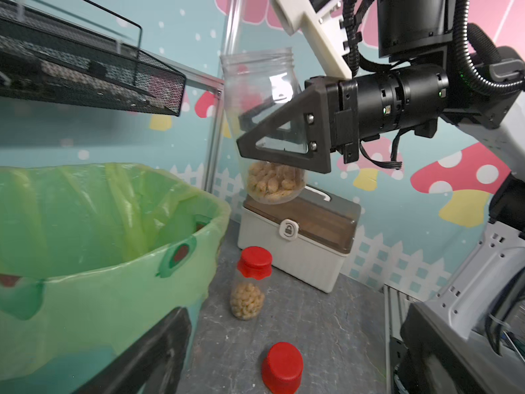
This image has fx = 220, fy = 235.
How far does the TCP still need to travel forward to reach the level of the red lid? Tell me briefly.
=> Still 14.6 cm.
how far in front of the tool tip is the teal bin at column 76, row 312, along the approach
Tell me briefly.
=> Still 4.0 cm.
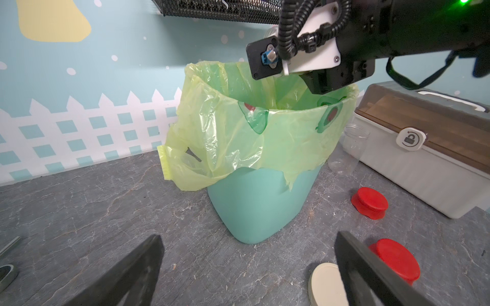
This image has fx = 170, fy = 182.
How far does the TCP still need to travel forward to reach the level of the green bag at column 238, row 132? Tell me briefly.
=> Still 9.1 cm.
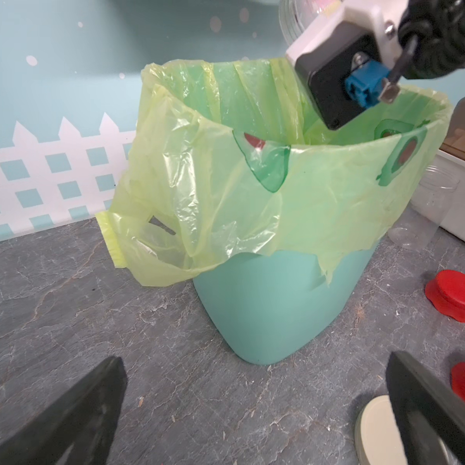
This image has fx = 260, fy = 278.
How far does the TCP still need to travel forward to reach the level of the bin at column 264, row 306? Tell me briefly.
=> Still 10.0 cm.
